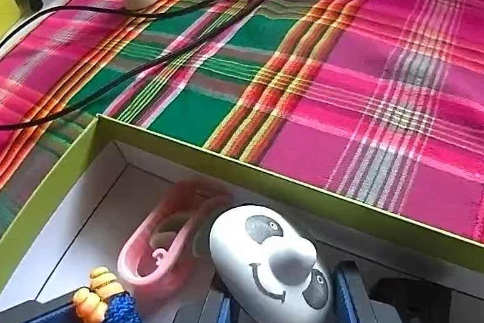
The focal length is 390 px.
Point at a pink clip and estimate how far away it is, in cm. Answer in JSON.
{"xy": [158, 260], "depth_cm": 13.0}
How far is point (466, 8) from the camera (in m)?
0.227
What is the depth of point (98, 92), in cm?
20.9
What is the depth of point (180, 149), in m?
0.139
